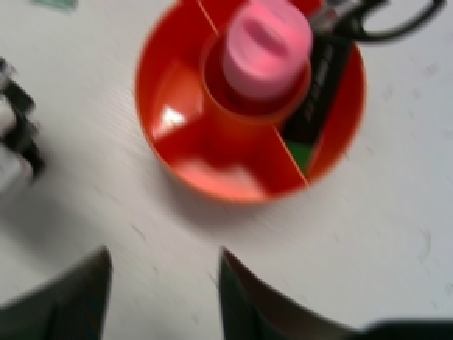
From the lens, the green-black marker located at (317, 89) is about twenty-three centimetres away.
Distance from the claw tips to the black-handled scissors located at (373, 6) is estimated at twenty centimetres.
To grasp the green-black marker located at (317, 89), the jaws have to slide right.
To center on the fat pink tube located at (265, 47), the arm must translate right.
